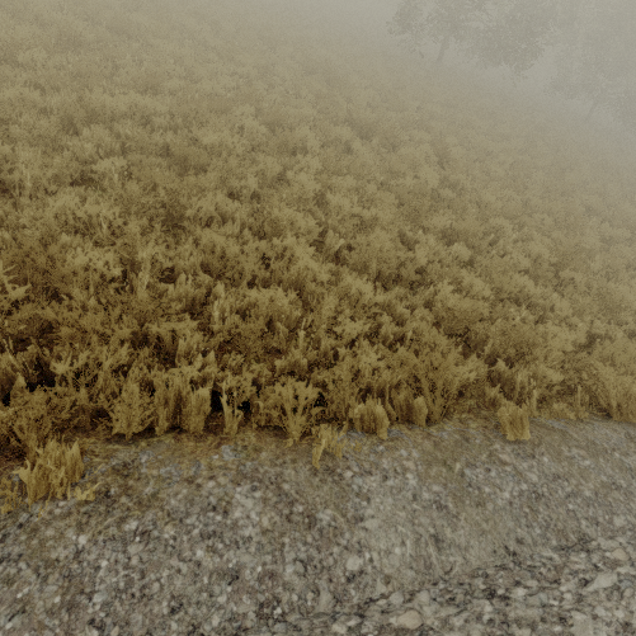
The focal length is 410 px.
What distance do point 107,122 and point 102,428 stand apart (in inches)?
220

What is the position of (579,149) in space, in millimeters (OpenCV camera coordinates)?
(14022, -9047, 19854)

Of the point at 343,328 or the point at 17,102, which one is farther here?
the point at 17,102

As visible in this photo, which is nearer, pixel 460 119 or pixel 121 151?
pixel 121 151

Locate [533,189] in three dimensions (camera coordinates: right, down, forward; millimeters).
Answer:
(6508, -3868, 11379)

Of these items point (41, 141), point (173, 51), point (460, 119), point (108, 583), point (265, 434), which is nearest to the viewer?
point (108, 583)

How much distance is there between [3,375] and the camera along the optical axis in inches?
133

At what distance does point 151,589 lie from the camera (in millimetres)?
2396

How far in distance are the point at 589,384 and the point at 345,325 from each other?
3.12 metres

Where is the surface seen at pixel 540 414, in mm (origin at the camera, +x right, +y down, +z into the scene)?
(2627, 1119, 4675)

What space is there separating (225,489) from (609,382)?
14.9 ft

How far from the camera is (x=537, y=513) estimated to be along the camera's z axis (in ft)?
10.9

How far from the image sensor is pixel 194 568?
98.6 inches

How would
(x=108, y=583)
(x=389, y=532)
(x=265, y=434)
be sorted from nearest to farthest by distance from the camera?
(x=108, y=583) < (x=389, y=532) < (x=265, y=434)

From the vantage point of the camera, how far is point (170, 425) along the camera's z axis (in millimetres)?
3478

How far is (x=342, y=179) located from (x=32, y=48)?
6124 mm

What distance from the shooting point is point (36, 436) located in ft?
9.02

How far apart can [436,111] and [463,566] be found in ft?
52.3

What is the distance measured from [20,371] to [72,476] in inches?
49.3

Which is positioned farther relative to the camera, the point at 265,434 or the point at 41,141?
the point at 41,141

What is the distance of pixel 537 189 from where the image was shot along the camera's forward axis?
11056mm

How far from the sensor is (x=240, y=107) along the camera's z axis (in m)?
8.53
